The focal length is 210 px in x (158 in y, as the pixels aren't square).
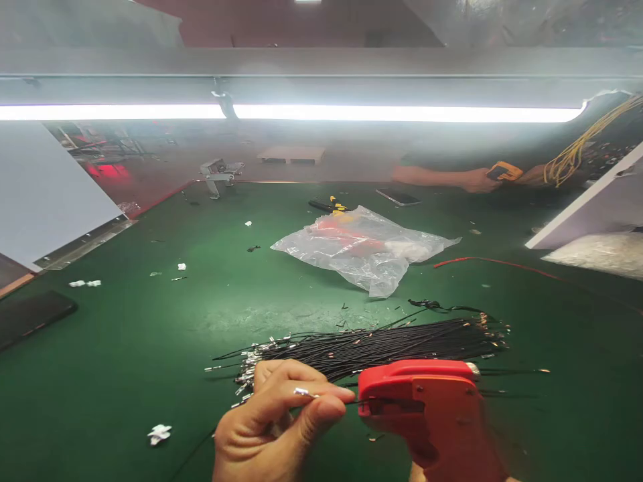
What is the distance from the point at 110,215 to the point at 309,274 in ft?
1.77

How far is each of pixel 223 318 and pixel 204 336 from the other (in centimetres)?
3.5

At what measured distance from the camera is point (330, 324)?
30.5 cm

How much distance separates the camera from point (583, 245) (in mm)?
405

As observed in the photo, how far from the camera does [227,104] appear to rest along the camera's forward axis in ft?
0.60

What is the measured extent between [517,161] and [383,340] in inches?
32.58

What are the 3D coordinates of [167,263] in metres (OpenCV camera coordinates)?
(-0.304, 0.060, 0.421)

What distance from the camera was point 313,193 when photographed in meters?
0.74

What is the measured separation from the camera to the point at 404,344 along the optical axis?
0.27 meters

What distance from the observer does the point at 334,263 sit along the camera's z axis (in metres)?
0.34

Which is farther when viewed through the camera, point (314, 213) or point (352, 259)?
point (314, 213)

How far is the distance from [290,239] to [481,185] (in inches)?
25.57

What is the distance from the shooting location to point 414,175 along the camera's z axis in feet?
2.62

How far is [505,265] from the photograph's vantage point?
41.1 cm

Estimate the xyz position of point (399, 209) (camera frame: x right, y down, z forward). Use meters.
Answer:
(0.237, -0.126, 0.642)

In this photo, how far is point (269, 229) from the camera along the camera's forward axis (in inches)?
21.10

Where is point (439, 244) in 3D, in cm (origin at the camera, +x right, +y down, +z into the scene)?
(22.9, 0.9, 40.9)

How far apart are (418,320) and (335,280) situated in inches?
5.88

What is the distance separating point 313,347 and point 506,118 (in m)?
0.38
